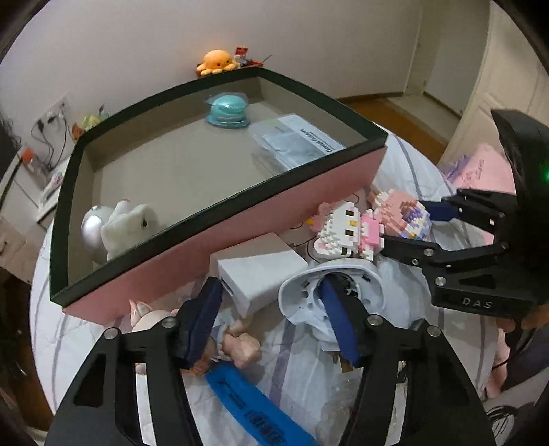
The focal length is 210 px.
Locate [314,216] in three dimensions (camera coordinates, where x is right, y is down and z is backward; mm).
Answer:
(35, -7, -162)

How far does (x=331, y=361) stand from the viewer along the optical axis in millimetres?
113

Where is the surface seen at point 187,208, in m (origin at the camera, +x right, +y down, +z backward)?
(-0.071, -0.015, -0.176)

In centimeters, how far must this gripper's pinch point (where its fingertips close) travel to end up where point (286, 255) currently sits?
2.0

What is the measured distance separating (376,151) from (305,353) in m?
0.165

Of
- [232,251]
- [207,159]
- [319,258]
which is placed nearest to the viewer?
[232,251]

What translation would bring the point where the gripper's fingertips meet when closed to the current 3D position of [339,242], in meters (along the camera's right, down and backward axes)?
(0.047, -0.024, -0.005)

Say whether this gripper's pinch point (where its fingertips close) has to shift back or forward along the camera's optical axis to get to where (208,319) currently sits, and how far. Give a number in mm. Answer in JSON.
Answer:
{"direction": "back", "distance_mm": 42}

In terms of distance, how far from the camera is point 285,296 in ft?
0.362

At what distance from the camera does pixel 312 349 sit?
0.390 ft

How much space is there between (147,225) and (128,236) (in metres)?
0.018

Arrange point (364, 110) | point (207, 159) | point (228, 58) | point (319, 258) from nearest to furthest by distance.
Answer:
point (319, 258), point (207, 159), point (228, 58), point (364, 110)

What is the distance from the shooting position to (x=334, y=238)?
0.449ft

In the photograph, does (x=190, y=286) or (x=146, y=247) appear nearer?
(x=146, y=247)

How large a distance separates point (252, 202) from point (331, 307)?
0.071 meters

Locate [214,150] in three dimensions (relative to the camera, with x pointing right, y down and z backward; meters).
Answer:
(-0.061, -0.085, -0.221)

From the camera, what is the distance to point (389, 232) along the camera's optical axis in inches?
5.79

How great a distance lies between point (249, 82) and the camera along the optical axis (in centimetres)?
26.3

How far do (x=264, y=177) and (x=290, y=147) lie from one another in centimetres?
3.8

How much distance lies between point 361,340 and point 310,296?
0.158ft

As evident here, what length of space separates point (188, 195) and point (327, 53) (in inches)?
70.71

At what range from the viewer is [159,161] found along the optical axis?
0.215 metres

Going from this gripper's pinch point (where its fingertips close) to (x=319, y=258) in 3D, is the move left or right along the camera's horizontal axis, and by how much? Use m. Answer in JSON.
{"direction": "right", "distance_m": 0.037}

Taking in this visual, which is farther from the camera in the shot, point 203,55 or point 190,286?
point 203,55

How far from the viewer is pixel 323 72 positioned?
1.373m

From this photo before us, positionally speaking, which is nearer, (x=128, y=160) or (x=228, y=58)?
(x=128, y=160)

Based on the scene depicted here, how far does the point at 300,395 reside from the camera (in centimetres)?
10.1
